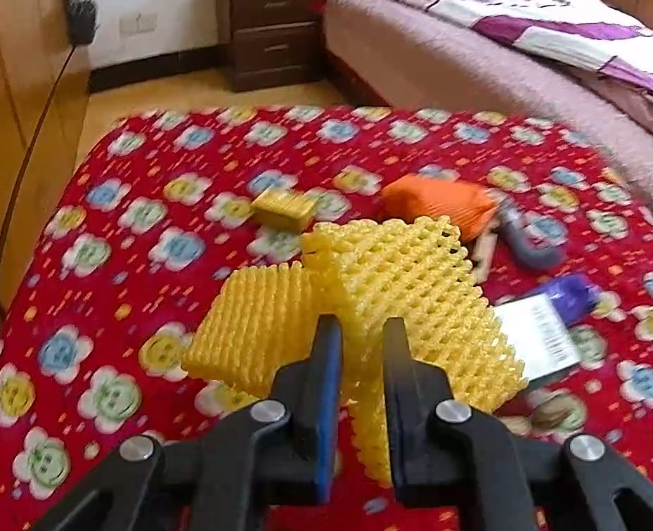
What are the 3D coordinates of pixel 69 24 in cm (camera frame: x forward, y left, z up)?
(116.7, 95.0, 81.3)

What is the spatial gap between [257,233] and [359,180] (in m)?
0.107

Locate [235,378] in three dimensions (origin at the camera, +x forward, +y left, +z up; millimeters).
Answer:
(137, 30, -37)

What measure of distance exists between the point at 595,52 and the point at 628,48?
1.683 feet

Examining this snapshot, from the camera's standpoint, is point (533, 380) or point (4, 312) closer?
point (533, 380)

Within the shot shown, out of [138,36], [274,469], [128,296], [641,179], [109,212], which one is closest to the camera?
[274,469]

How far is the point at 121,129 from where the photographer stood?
1.375 ft

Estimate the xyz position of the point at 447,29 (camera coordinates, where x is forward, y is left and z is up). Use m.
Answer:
(1.127, -0.357, 0.709)

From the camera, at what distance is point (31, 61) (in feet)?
2.642

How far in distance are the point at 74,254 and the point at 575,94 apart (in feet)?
3.337

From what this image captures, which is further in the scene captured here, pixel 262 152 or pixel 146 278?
pixel 262 152

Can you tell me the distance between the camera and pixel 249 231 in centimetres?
31.9

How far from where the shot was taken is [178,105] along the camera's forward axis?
5.389 ft

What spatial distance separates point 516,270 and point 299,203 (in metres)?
0.167

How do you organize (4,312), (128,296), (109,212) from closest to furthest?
(128,296) < (109,212) < (4,312)

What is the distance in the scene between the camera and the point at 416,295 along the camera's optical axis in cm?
13.5

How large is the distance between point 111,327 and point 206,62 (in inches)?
77.59

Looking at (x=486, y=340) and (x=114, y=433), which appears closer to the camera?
(x=486, y=340)

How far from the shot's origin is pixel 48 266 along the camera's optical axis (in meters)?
0.280

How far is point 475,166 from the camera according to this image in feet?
1.286

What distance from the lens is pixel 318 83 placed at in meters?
1.795

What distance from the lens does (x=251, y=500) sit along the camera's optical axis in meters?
0.060

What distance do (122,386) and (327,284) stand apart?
165 mm
